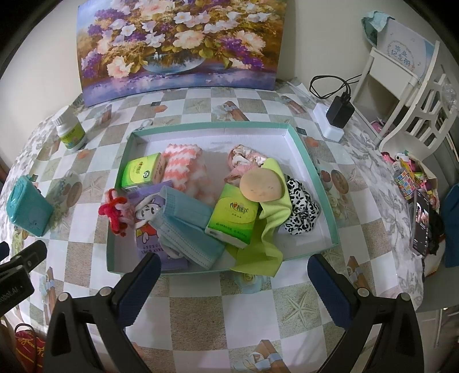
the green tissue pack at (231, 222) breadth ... 1.8 in
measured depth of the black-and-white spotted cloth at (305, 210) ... 8.6 in
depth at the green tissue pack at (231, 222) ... 7.2 in
